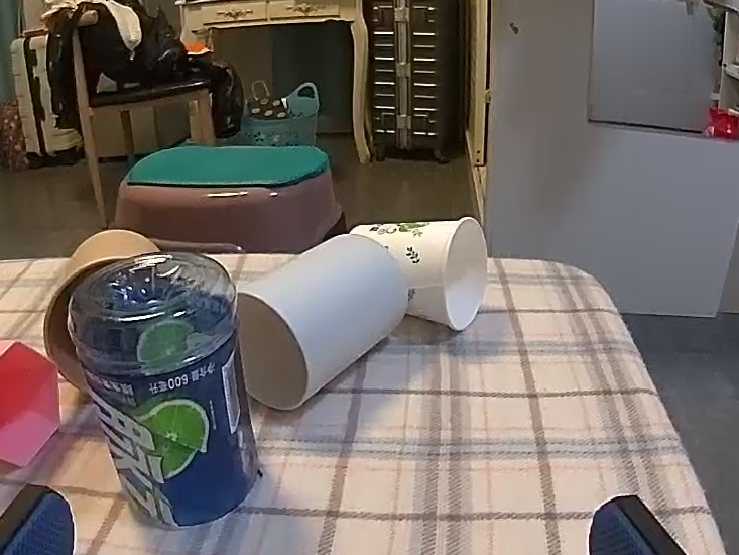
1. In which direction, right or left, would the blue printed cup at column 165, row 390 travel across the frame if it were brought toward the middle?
right
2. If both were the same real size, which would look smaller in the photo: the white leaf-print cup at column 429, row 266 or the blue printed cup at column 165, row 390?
the white leaf-print cup
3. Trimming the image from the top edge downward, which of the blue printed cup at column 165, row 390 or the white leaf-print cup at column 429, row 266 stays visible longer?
the blue printed cup
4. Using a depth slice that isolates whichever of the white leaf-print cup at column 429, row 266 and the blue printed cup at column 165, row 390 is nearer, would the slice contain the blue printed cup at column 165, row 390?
yes
